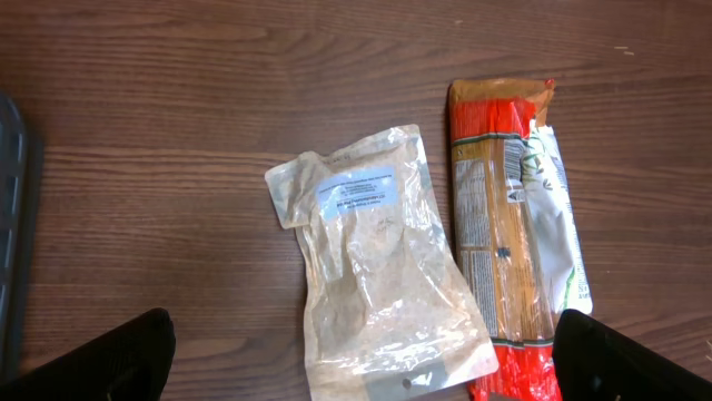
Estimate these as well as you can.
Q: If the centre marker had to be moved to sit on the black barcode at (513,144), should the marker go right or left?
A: right
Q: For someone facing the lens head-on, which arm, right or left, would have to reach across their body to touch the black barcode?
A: right
